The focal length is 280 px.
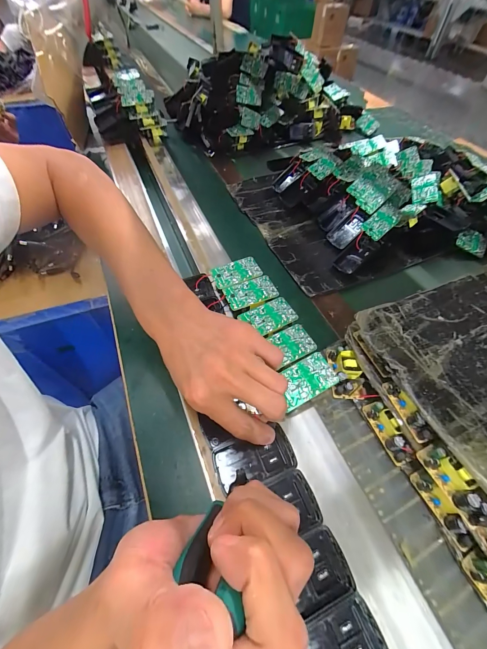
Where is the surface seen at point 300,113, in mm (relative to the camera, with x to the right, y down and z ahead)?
(147, -542, 690)

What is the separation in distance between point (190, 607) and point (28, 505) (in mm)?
327

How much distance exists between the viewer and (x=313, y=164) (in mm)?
513

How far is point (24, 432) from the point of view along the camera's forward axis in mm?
325

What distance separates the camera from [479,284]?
0.352 meters

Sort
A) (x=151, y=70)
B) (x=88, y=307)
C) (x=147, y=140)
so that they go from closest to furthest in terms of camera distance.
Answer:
(x=88, y=307), (x=147, y=140), (x=151, y=70)

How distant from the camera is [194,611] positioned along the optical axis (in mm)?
103

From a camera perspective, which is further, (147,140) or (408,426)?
(147,140)

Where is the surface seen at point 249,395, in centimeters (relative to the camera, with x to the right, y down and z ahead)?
(0.5, 5.3, 21.5)

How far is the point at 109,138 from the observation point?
56.5cm

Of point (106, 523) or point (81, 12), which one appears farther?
point (81, 12)

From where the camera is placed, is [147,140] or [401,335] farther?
[147,140]

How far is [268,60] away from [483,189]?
0.532m

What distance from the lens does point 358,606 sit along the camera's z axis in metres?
0.205

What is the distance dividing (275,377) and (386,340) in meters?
0.156

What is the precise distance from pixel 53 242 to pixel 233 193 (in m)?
0.349

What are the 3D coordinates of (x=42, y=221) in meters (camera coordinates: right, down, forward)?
(-0.212, -0.109, 0.289)

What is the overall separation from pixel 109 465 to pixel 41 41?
0.764 metres

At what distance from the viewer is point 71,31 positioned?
509mm

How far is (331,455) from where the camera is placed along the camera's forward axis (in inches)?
10.41

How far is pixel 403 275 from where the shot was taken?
0.465m

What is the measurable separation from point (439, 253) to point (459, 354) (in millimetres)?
258

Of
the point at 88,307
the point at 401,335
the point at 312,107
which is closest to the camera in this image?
the point at 401,335
